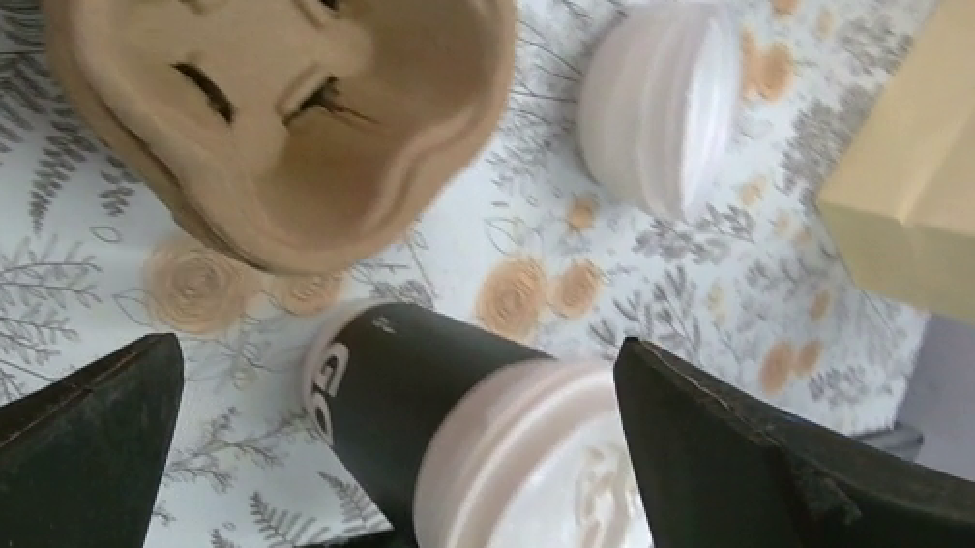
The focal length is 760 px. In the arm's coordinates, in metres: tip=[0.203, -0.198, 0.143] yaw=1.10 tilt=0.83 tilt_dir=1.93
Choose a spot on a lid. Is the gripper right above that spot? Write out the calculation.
Lid: pixel (531, 529)
Where the gripper would land: (172, 227)
Offset right in the image: about 0.052 m
Offset up in the image: about -0.069 m
Image right, in the arm's axes = (cos(yaw), sin(yaw)) = (cos(1.10), sin(1.10)) = (0.454, 0.891)
Image up, in the arm's axes = (-sin(yaw), cos(yaw)) = (-0.891, 0.454)
Move = offset right * image right + offset up * image up = 0.052 * (0.454, 0.891) + (-0.069) * (-0.891, 0.454) = (0.085, 0.015) m
New position = tip + move = (0.203, -0.198) + (0.085, 0.015) = (0.288, -0.183) m
Distance to move = sqrt(0.085^2 + 0.015^2) = 0.086 m
Lined up (within 0.02 m)? 0.086 >= 0.02, so no
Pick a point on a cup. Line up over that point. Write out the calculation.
Cup: pixel (488, 448)
Where the gripper would land: (172, 227)
Offset right in the image: about 0.040 m
Offset up in the image: about -0.043 m
Image right, in the arm's axes = (cos(yaw), sin(yaw)) = (cos(1.10), sin(1.10)) = (0.454, 0.891)
Image up, in the arm's axes = (-sin(yaw), cos(yaw)) = (-0.891, 0.454)
Move = offset right * image right + offset up * image up = 0.040 * (0.454, 0.891) + (-0.043) * (-0.891, 0.454) = (0.056, 0.016) m
New position = tip + move = (0.203, -0.198) + (0.056, 0.016) = (0.259, -0.182) m
Distance to move = sqrt(0.056^2 + 0.016^2) = 0.058 m
Lined up before moving (within 0.02 m)? 0.058 >= 0.02, so no
